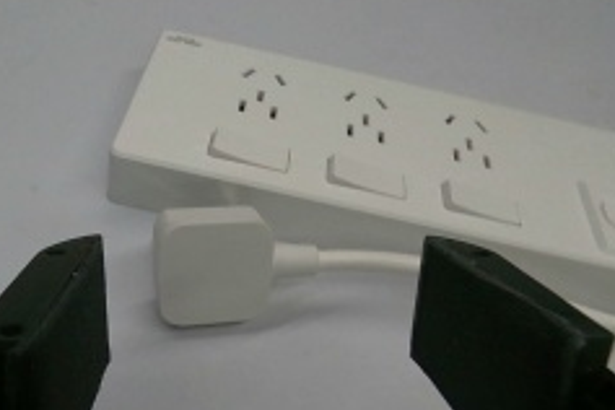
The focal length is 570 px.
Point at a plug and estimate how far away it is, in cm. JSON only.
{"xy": [219, 258], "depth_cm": 17.1}
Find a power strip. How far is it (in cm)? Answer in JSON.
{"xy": [377, 162], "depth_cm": 21.4}
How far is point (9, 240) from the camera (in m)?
0.197
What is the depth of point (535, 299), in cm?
8.2
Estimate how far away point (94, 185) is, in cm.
21.9
